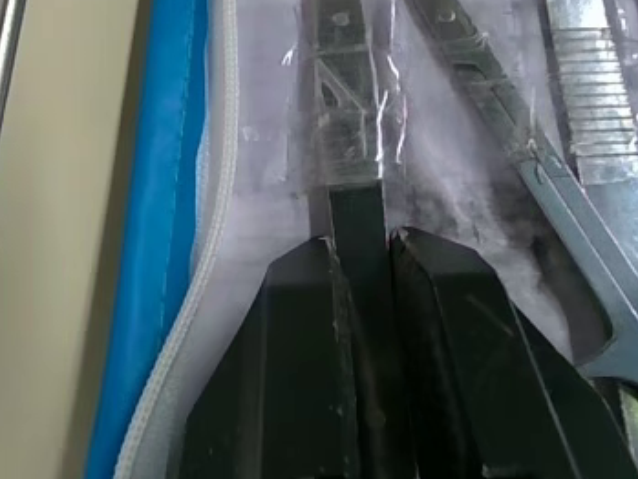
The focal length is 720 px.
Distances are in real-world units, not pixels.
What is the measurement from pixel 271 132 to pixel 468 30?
0.037 meters

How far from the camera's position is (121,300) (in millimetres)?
102

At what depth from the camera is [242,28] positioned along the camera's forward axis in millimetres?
117

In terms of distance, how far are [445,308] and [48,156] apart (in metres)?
0.072

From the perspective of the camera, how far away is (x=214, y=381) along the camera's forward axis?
0.226 feet

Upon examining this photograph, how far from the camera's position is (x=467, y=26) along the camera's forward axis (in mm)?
118

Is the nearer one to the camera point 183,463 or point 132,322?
point 183,463

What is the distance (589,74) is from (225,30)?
5.9cm

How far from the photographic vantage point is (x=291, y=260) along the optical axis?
0.093 meters

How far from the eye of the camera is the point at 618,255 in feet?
0.343

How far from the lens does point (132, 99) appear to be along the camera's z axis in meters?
0.116

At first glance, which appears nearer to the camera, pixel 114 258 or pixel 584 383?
pixel 584 383

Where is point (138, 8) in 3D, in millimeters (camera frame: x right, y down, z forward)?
(-32, -41, 122)

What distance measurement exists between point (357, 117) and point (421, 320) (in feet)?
0.139

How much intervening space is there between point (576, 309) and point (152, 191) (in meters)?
0.064

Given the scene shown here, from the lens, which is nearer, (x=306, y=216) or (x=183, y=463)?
(x=183, y=463)

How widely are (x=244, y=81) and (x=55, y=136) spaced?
1.28 inches

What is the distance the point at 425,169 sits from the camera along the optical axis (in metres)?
0.109

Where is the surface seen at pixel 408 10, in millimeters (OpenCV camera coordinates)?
(15, -39, 119)

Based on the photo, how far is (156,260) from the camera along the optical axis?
0.104 metres

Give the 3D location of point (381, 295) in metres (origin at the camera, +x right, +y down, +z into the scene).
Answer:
(0.008, 0.007, 0.097)
